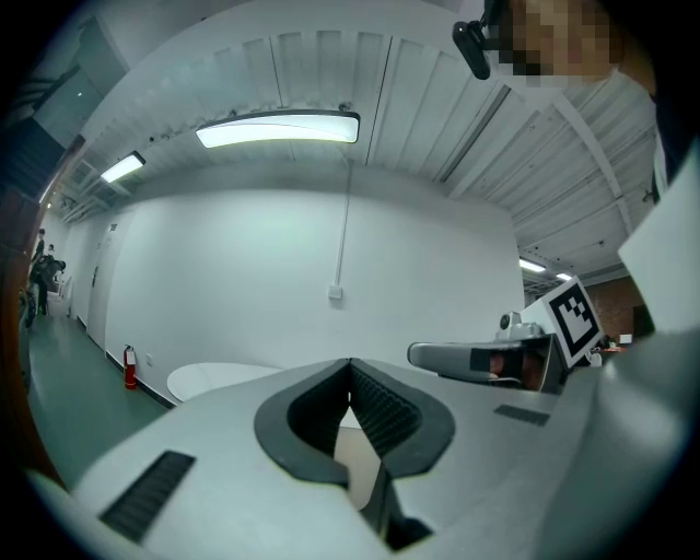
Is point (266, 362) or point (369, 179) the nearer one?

point (266, 362)

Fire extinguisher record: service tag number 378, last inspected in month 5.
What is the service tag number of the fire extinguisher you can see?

The fire extinguisher's service tag number is 378.

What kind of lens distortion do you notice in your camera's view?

Strong fisheye distortion with dark corners.

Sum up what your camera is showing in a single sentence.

It is a wide-angle view past a gripper with dark fingers into a white-walled indoor room, with a person close by at the upper right.

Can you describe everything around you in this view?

A gripper with dark, ridged fingers fills the lower part of the view, with a black-and-white square marker to its right. Behind it is a room with a plain white wall, a greenish floor, a red fire extinguisher and a ceiling with bright light fixtures. A person with a pixelated face is at the upper right, and more people are in the distance on the left.

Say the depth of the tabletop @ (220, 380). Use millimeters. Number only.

630

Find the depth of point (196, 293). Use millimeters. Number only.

1063

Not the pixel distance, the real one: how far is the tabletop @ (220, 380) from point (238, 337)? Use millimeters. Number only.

421

